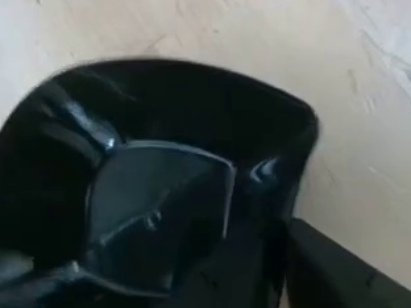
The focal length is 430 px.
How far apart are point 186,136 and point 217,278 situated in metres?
0.048

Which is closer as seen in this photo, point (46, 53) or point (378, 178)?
point (378, 178)

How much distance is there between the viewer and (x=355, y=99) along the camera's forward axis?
0.119 meters

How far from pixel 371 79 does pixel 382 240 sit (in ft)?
0.147

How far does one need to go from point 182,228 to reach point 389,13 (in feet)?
0.269

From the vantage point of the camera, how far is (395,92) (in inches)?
4.56

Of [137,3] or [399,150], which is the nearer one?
[399,150]

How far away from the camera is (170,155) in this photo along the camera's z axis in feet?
0.369

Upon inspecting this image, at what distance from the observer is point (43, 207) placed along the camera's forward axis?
0.119m

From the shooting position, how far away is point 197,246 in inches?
4.43

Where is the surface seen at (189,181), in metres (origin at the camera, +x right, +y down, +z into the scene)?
(-0.004, 0.007, 0.113)

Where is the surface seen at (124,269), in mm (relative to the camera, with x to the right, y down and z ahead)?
(-21, 30, 114)

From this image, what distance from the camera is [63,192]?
0.119 metres

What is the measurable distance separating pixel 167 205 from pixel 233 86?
0.035m

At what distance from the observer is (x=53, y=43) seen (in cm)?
15.4

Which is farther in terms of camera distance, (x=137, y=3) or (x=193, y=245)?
(x=137, y=3)

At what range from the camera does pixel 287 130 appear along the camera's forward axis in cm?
10.7

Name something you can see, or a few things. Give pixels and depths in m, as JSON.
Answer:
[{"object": "bowl", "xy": [161, 207], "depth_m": 0.114}]
